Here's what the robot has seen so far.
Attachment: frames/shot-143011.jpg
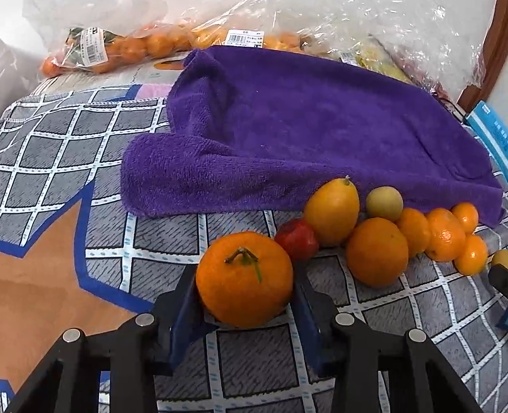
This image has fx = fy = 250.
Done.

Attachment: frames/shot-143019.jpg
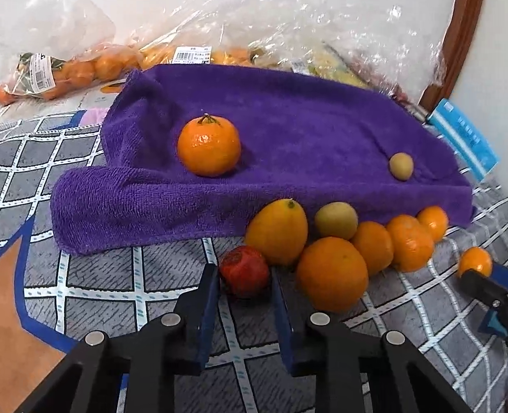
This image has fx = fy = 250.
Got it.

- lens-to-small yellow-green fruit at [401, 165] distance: 21.6 centimetres.
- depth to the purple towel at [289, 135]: 23.6 centimetres.
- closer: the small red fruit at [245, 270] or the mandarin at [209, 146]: The small red fruit.
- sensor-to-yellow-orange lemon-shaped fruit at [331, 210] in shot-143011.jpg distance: 13.2 centimetres.
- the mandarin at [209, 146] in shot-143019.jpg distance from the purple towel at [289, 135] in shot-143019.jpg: 10.6 centimetres.
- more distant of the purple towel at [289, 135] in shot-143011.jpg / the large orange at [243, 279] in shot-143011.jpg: The purple towel.
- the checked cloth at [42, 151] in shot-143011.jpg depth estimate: 15.9 centimetres.
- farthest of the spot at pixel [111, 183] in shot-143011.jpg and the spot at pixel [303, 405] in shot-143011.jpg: The spot at pixel [111, 183] in shot-143011.jpg.
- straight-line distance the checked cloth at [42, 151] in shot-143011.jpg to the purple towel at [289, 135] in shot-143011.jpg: 21.9 centimetres.
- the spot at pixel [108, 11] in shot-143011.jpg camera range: 15.9 centimetres.
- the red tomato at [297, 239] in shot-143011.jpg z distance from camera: 13.2 centimetres.
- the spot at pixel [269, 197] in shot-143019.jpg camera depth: 13.5 centimetres.
